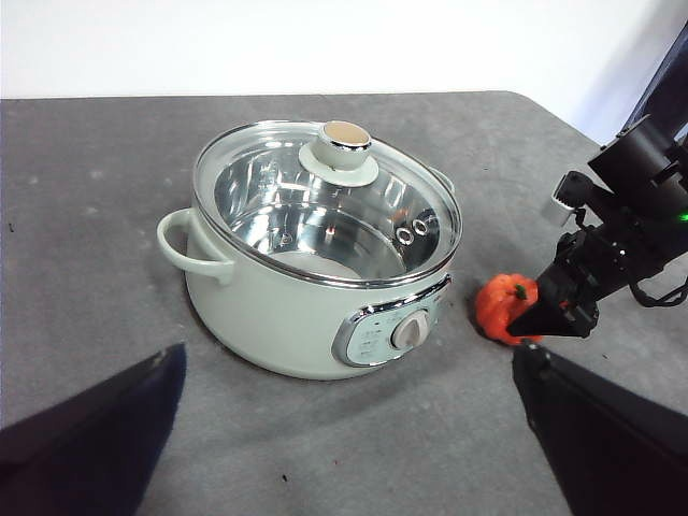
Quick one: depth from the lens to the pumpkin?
512 millimeters from the camera.
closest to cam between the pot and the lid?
The pot is in front.
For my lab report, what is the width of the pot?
Probably around 234 millimeters.
